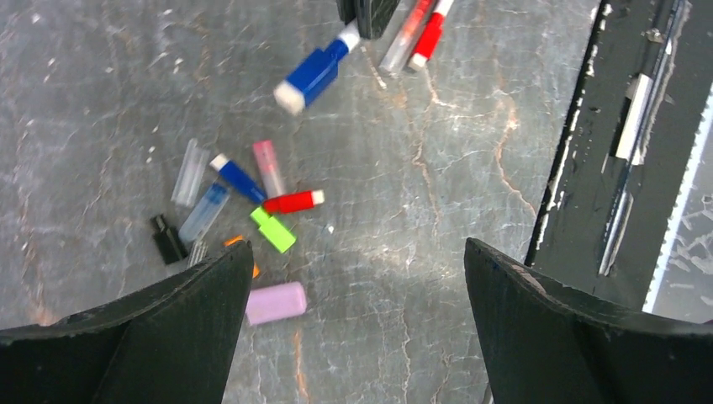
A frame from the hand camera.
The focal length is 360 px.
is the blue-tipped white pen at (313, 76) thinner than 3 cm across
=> Yes.
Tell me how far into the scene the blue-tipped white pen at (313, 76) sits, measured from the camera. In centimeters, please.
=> 15.9
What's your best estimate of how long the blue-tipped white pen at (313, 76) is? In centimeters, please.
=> 4.9
